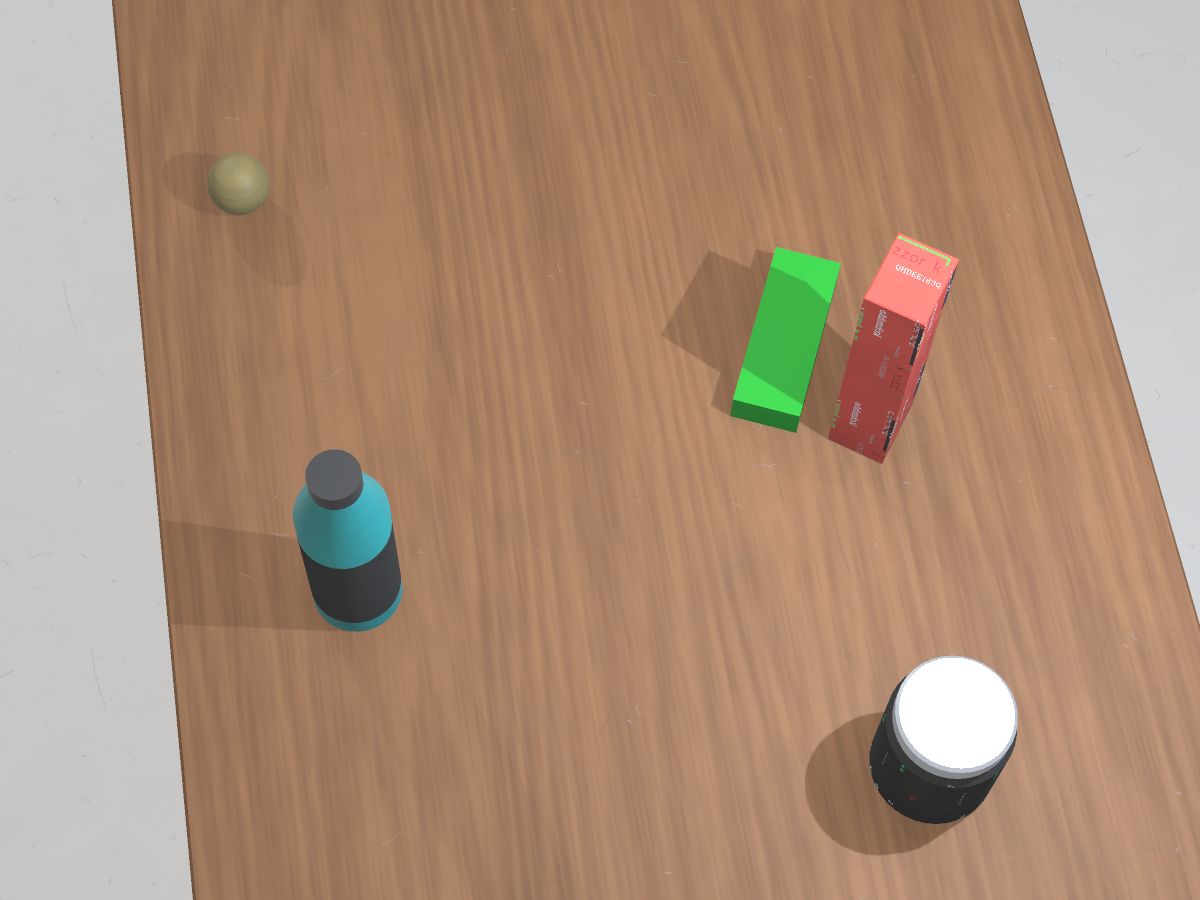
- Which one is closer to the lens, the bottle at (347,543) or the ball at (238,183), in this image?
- the bottle
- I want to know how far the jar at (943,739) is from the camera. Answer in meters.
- 1.25 metres
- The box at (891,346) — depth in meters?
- 1.29 metres
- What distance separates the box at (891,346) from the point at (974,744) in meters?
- 0.23 metres
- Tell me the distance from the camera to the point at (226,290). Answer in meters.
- 1.47 metres
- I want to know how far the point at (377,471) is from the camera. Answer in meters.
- 1.42 metres
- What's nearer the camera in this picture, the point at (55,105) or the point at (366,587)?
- the point at (366,587)
